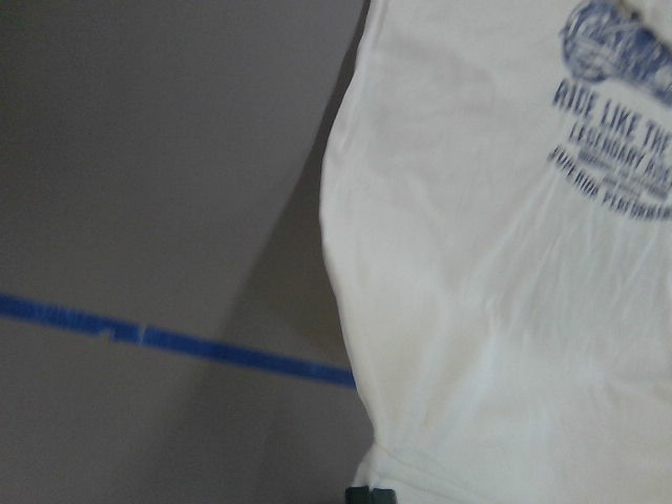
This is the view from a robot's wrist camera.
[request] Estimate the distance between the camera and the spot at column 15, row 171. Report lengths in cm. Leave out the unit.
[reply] 23.9
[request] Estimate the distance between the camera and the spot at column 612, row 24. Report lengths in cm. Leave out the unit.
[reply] 34.7
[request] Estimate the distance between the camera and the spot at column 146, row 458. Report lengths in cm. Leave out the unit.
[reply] 26.8
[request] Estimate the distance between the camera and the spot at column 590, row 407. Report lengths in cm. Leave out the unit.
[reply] 35.9
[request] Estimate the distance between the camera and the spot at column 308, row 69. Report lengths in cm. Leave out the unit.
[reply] 28.3
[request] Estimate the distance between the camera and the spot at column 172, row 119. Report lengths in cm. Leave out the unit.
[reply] 26.1
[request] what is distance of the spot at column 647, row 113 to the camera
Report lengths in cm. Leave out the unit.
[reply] 36.5
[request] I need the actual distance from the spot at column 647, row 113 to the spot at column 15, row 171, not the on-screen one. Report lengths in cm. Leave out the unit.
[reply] 41.5
